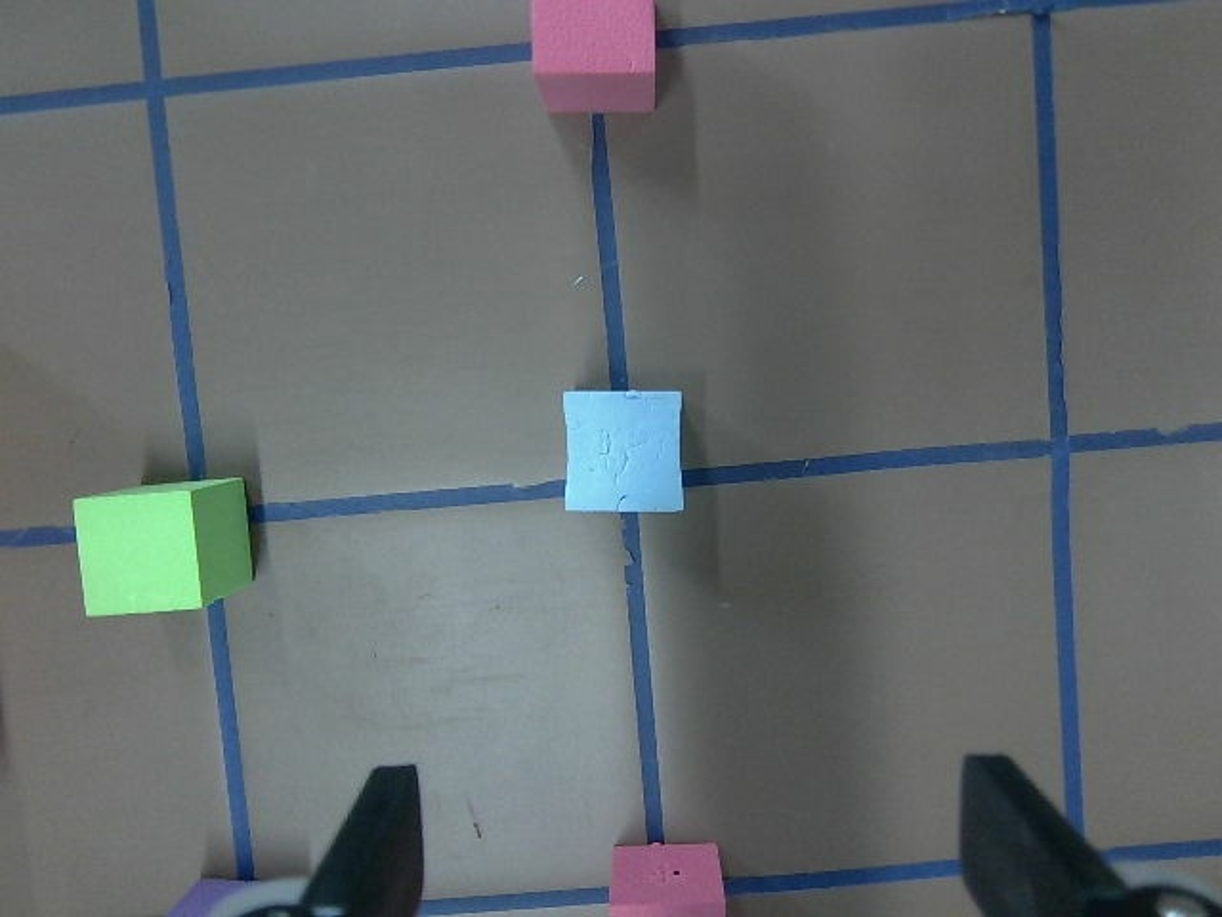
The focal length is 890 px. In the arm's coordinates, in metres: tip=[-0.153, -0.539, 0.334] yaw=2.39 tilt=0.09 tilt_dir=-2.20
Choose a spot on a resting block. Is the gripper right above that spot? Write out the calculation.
Resting block: pixel (159, 545)
Where the gripper would land: (650, 547)
Offset right in the image ≈ -0.245 m
Offset up in the image ≈ 0.013 m
Image right, in the arm's axes = (cos(yaw), sin(yaw)) = (cos(2.39), sin(2.39)) = (-0.731, 0.683)
Image up, in the arm's axes = (-sin(yaw), cos(yaw)) = (-0.683, -0.731)
Move = offset right × image right + offset up × image up = -0.245 × (-0.731, 0.683) + 0.013 × (-0.683, -0.731) = (0.170, -0.177) m
Target = tip + move = (-0.153, -0.539) + (0.170, -0.177) = (0.017, -0.716) m
Length of the move = √(0.170² + (-0.177)²) = 0.245 m
Lined up (within 0.02 m)? 0.245 ≥ 0.02, so no
